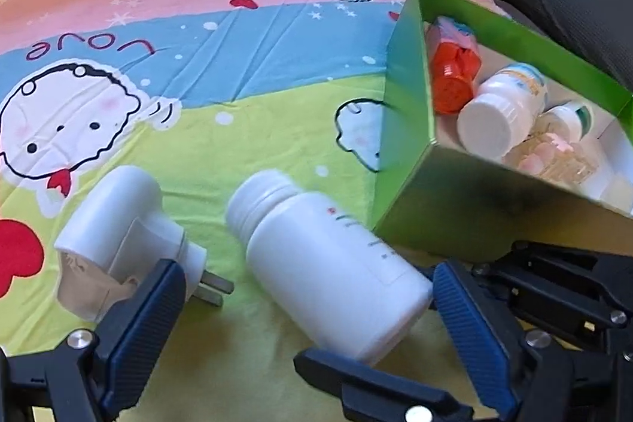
Query: If the items were listed from top to bottom as they appear in the image, would the orange-capped bottle at 457,69 come after the capless pill bottle at 334,263?
Result: no
Query: If the green cardboard box at 433,164 gets towed away from the middle of the image, which side goes last, left or right?
Result: left
Query: Compared with the right side of the image, does the left side show less or more of the white plug-in adapter?
Result: more
Query: Plotting raw top-origin pixel (x, y) centers on a standard y-up chart, which point sits nearer the chart's bottom, the white plug-in adapter or the orange-capped bottle at 457,69?
Result: the orange-capped bottle
Query: Should I tell a person facing the camera to turn to their right from the capless pill bottle at 334,263 to find the white plug-in adapter?
Result: yes
